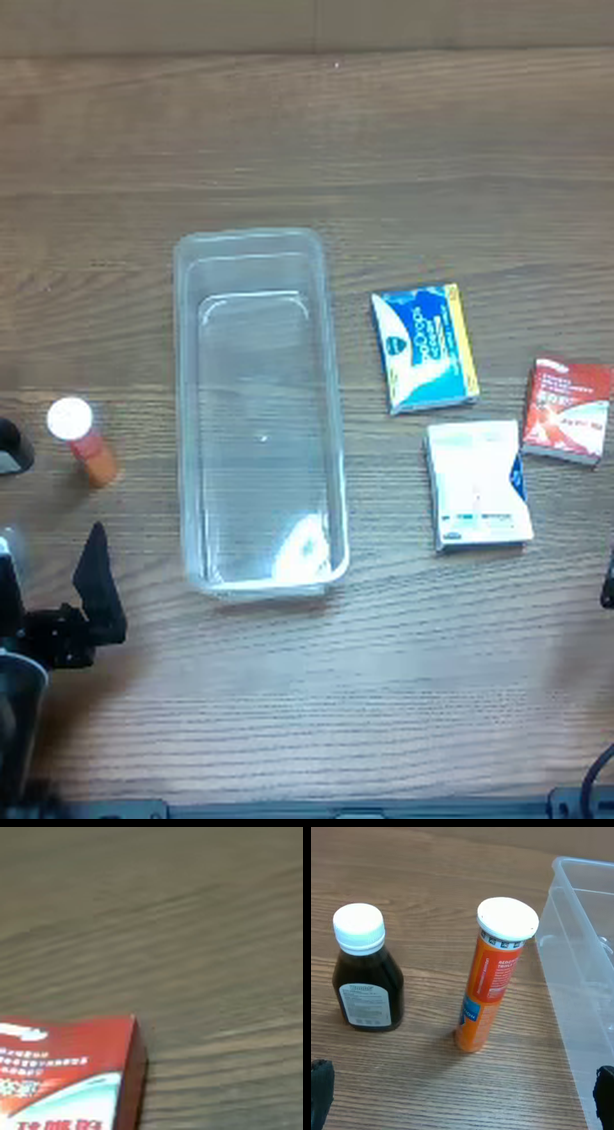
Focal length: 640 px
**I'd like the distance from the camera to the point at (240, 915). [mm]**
It's 370 millimetres away.

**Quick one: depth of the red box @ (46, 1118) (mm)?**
The camera is 248 millimetres from the red box @ (46, 1118).

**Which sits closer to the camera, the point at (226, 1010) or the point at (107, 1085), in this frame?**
The point at (107, 1085) sits closer.

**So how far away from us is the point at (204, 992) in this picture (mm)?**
The depth is 328 millimetres.

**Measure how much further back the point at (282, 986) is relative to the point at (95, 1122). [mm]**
Just about 80 millimetres.

